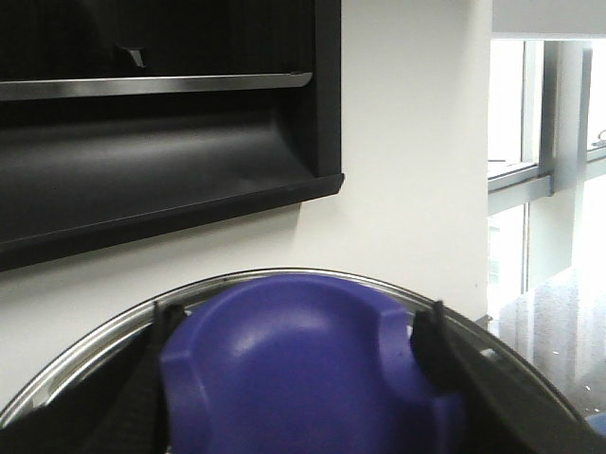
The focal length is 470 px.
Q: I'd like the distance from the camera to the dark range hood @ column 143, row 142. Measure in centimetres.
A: 40.6
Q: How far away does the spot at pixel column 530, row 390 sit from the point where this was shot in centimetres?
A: 8.1
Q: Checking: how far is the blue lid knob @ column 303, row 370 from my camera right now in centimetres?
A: 10.4
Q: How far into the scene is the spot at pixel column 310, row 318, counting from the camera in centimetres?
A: 11.3
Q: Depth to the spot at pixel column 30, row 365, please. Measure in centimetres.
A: 40.9
